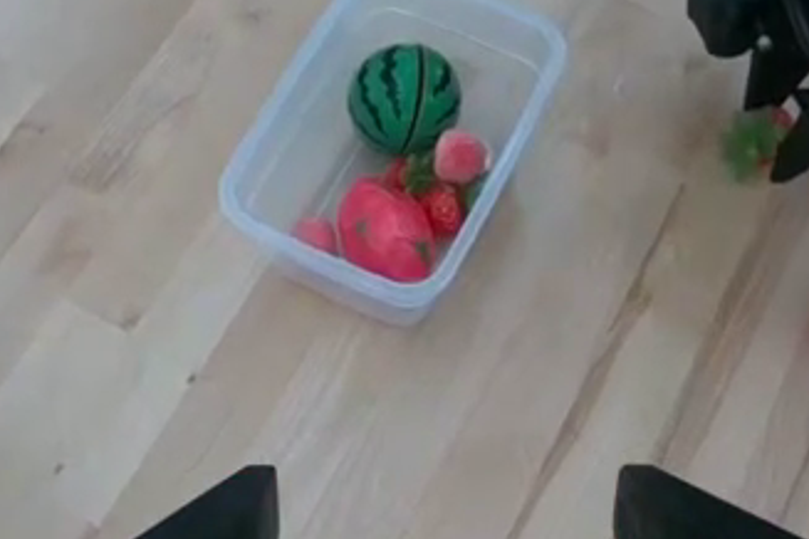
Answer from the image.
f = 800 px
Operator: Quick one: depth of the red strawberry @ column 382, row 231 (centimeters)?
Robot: Depth: 41 centimeters.
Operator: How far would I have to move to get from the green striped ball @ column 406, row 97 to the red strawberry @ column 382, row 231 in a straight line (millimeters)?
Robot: Around 75 millimeters, point to point.
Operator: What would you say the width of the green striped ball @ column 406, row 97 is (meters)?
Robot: Approximately 0.06 meters.
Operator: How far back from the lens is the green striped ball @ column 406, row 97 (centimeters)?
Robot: Around 42 centimeters.
